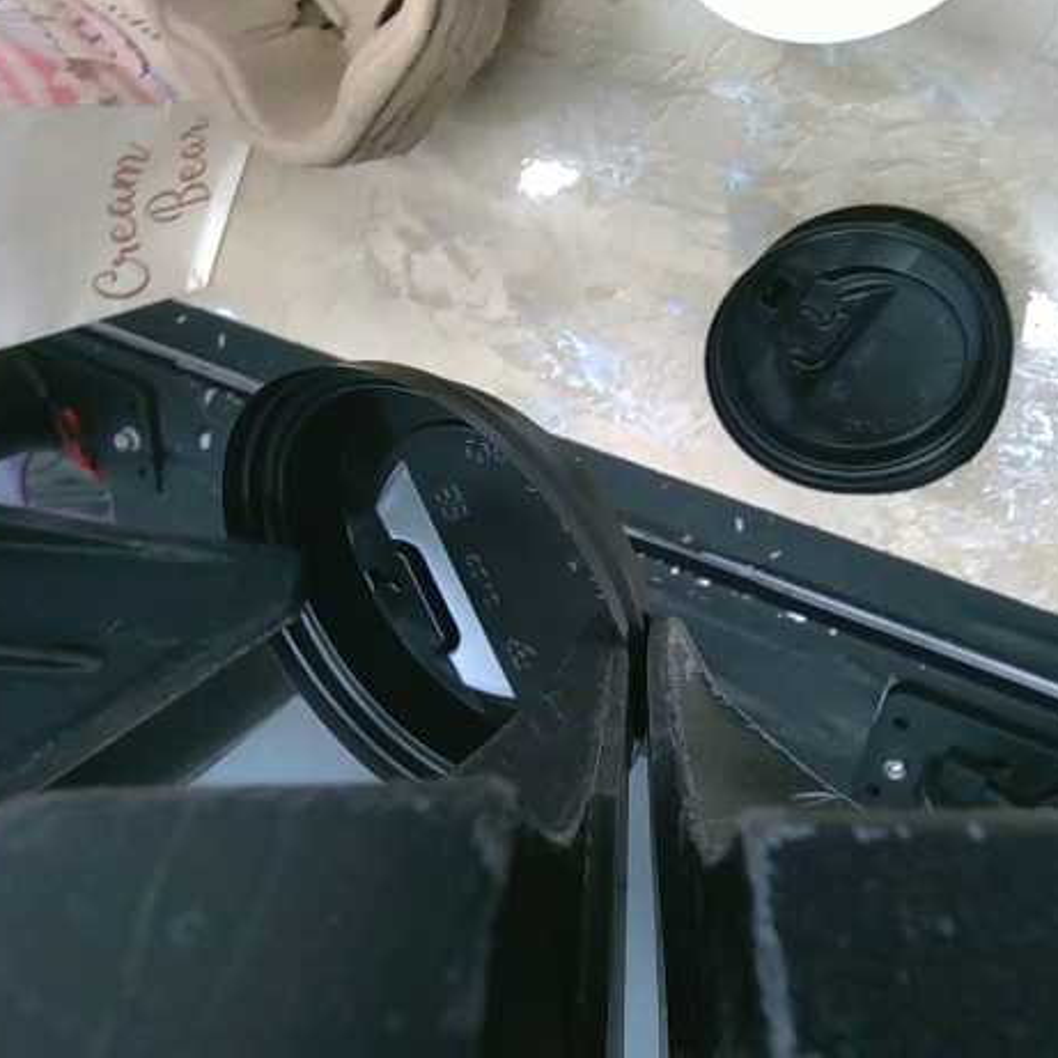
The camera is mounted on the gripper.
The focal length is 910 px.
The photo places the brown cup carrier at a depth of 30.5cm.
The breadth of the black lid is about 9.3cm.
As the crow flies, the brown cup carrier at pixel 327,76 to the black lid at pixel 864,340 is 20.2cm.
